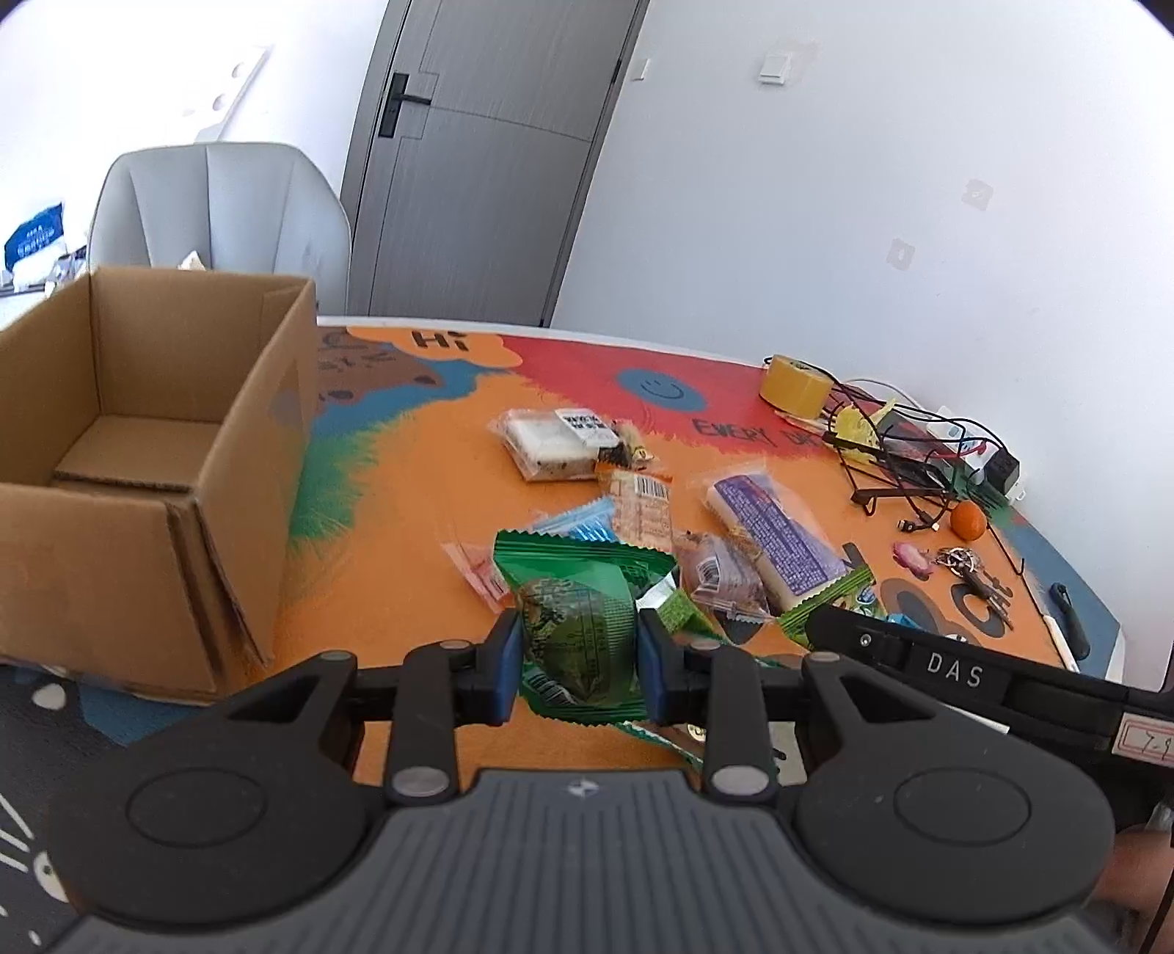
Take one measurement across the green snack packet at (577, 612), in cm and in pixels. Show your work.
Real span: about 5.0 cm
Opposite edges: (565, 719), (586, 541)
Span in pixels = sqrt((586 - 565)^2 + (719 - 541)^2) = 179 px
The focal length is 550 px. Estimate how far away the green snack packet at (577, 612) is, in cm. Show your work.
Depth = focal length * real span / span in pixels = 550 * 5.0 / 179 = 15.4 cm
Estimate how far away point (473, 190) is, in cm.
166.3
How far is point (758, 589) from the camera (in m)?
0.275
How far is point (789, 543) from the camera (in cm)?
30.2
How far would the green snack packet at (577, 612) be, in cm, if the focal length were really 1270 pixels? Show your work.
Depth = focal length * real span / span in pixels = 1270 * 5.0 / 179 = 35.5 cm
